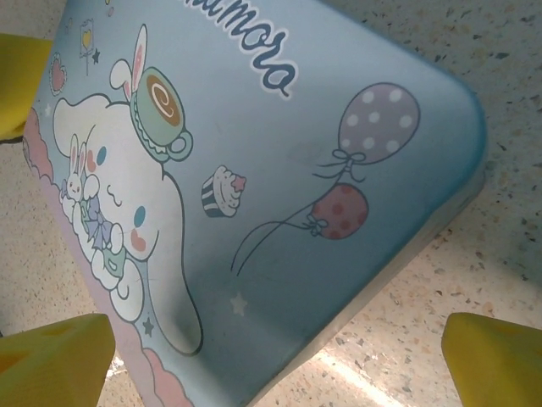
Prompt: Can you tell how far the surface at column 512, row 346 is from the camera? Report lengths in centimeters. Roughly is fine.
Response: Roughly 7 cm.

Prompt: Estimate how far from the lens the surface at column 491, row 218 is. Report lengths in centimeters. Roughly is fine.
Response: I'd say 12 cm.

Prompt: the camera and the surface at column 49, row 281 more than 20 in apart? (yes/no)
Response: No

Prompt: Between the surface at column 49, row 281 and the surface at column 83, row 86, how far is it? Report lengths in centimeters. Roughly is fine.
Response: Best guess: 26 cm.

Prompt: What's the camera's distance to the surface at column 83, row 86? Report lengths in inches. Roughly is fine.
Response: 5 in or so.

